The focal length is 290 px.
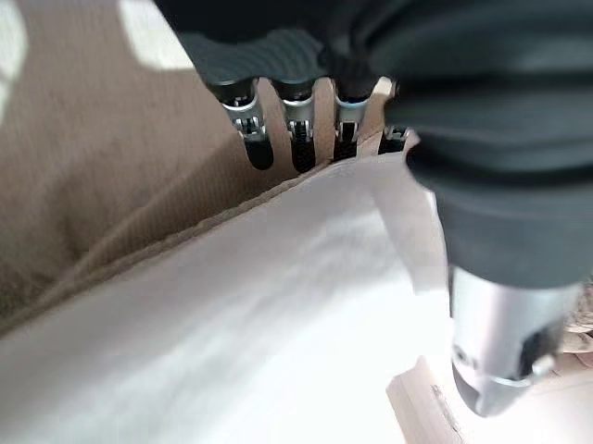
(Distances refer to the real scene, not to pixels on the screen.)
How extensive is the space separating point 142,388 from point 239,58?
3.83 inches

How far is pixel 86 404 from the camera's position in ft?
0.275

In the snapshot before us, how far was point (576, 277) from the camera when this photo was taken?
6.0cm

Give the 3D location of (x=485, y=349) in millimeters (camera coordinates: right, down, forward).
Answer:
(50, 30, 79)

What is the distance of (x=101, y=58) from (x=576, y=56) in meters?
0.176

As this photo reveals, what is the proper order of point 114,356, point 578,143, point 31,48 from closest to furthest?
point 578,143
point 114,356
point 31,48

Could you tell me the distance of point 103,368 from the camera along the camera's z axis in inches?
3.50

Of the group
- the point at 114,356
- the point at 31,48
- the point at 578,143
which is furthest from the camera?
the point at 31,48

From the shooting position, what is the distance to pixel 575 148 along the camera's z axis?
0.045 metres

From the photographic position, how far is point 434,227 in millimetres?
119

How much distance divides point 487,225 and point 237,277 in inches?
3.17

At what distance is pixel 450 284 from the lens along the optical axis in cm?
7.9

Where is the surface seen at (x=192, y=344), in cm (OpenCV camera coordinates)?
(-3.7, 3.5, 9.7)

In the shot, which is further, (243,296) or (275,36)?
(243,296)

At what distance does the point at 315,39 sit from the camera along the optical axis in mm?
61

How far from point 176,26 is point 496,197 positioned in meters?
0.073

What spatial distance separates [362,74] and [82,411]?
4.67 inches

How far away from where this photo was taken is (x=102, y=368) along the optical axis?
8.9 cm

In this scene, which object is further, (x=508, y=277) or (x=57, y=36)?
(x=57, y=36)

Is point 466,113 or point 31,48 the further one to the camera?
point 31,48

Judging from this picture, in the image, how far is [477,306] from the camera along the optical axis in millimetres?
73

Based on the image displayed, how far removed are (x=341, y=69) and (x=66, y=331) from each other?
112mm

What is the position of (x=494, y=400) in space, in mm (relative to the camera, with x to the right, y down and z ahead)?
(59, 50, 89)
